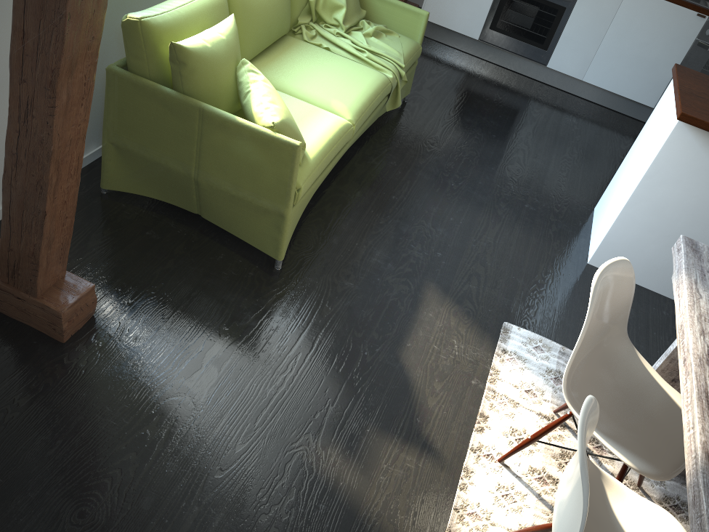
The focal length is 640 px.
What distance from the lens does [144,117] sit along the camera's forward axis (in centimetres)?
259

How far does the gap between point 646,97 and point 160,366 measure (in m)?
4.38

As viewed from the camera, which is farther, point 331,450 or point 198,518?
point 331,450

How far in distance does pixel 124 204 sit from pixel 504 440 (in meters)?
1.89

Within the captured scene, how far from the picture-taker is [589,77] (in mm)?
5089

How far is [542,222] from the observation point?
3.63 metres

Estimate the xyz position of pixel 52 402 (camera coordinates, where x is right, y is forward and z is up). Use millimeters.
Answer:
(-963, 2053, -437)

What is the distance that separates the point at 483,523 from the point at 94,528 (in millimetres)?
1196

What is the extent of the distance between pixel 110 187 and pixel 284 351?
3.73 ft

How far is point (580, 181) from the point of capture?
4123 millimetres

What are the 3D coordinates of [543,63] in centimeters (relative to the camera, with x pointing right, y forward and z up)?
(151, 516, 162)

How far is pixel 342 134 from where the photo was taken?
117 inches

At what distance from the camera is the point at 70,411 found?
80.5 inches

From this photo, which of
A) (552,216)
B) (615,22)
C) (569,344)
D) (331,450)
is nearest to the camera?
(331,450)

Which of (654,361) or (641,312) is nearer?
(654,361)

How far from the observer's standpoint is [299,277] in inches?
110

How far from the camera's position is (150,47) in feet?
8.12

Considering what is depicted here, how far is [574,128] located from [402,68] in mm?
1705

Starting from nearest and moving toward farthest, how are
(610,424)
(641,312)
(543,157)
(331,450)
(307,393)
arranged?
(610,424)
(331,450)
(307,393)
(641,312)
(543,157)

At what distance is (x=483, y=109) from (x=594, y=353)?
2.80m

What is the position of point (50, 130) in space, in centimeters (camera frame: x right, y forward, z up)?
(-81, 171, 36)

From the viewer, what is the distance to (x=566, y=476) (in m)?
1.61

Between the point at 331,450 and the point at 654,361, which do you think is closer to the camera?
the point at 331,450
